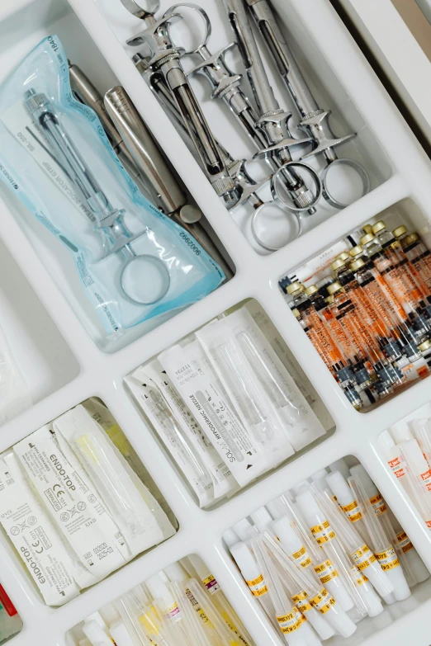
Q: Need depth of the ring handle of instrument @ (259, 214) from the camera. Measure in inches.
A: 18.1 inches.
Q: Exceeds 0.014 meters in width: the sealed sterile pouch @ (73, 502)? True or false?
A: True.
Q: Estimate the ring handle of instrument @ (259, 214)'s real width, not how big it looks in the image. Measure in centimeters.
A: 2.8 centimeters.
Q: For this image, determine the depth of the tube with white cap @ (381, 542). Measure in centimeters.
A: 44.6 centimeters.
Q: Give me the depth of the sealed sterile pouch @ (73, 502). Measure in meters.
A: 0.438 meters.
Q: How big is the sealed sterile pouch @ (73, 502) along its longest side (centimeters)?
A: 8.5 centimeters.
